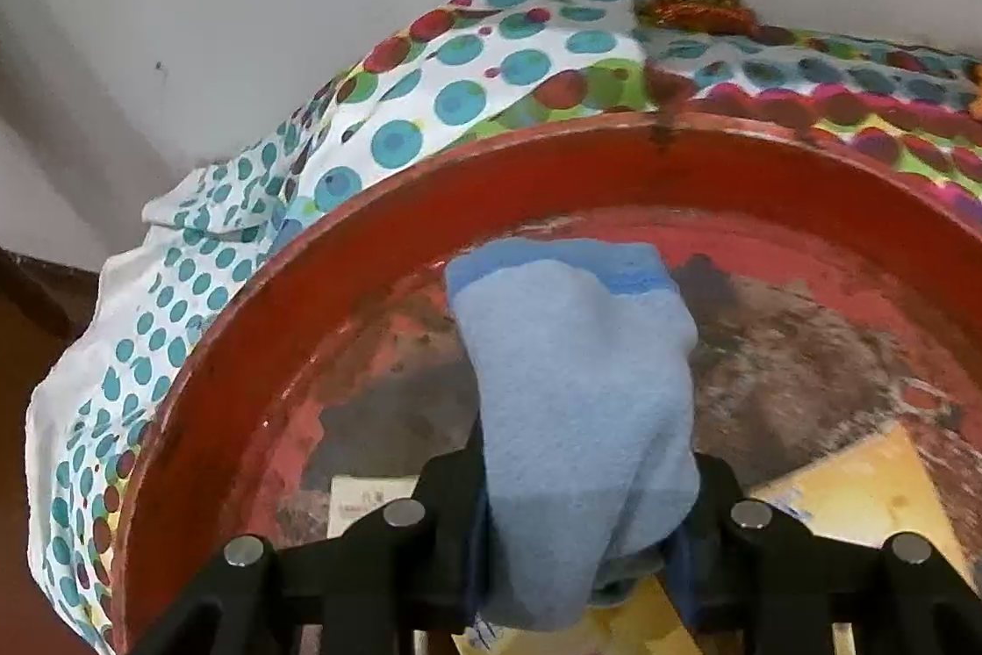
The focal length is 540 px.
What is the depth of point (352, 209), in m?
0.180
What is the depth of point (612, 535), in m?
0.080
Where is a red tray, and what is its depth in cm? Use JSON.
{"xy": [232, 328], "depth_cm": 15.7}
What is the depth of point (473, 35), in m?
0.261
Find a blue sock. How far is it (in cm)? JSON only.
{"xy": [578, 399], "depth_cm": 8.6}
